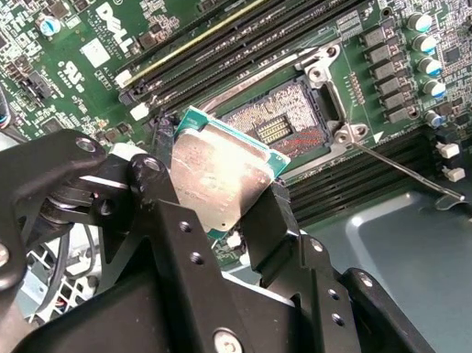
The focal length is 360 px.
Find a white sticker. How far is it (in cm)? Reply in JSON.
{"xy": [93, 49], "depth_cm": 20.5}
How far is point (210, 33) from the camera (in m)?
0.193
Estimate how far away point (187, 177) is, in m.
0.147
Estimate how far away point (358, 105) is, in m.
0.219
